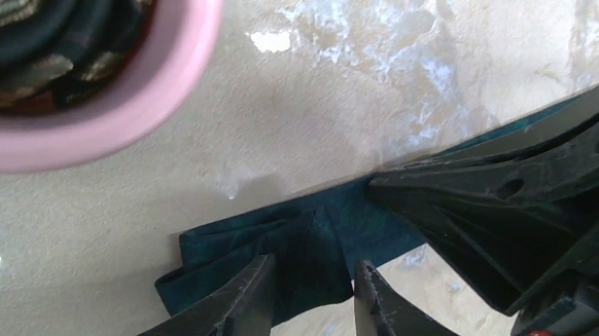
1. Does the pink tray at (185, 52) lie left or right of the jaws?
left
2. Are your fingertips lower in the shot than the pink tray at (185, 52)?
yes
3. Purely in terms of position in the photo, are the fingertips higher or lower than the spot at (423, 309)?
higher
